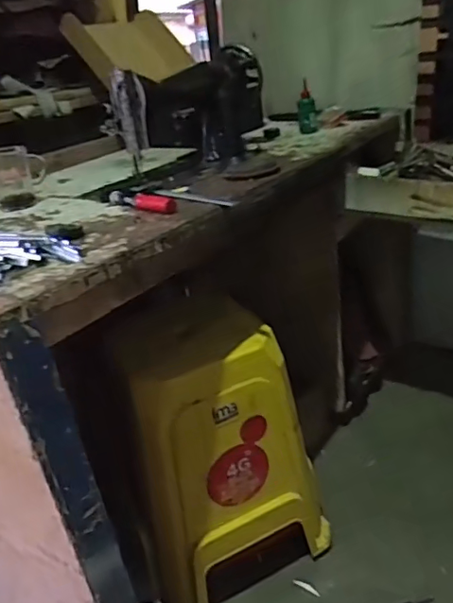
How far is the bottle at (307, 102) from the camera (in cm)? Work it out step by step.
Opposite edges: (304, 77), (310, 133)
Physical size across the line of sight ≈ 12.7 cm
Apparent size = √((310 - 304)² + (133 - 77)²) = 56 px
Focal length ≈ 540 px
Distance from the camera = focal length × physical size / apparent size = 540 × 12.7 / 56 = 122.5 cm
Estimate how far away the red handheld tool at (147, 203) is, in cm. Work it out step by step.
Opposite edges: (109, 196), (176, 207)
Physical size across the line of sight ≈ 10.3 cm
Apparent size = √((176 - 109)² + (207 - 196)²) = 68 px
Distance from the camera = focal length × physical size / apparent size = 540 × 10.3 / 68 = 81.8 cm
